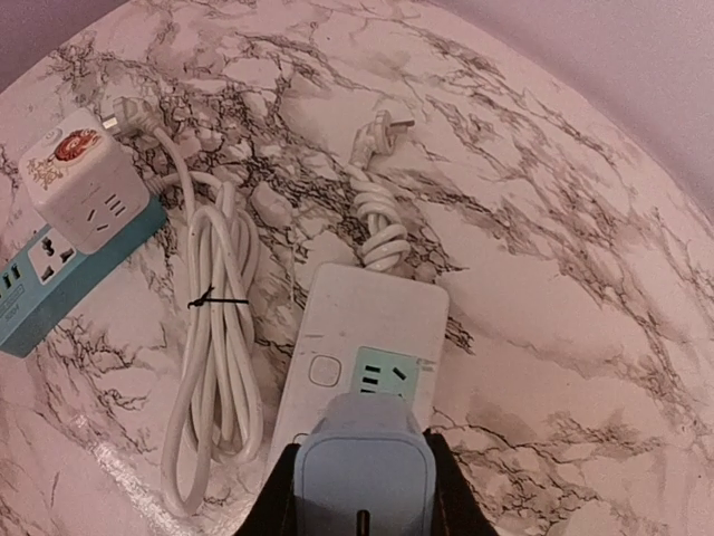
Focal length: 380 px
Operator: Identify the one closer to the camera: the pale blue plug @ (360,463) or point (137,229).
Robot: The pale blue plug @ (360,463) is closest.
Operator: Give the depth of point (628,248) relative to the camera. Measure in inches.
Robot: Somewhere near 10.9 in.
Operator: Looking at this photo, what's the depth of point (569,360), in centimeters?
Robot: About 23.6 cm.
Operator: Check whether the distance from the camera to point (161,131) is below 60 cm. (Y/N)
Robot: Y
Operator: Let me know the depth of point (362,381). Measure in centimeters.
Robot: About 19.2 cm from the camera.
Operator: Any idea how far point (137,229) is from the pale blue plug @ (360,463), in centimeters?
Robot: Straight line: 22.2 cm.
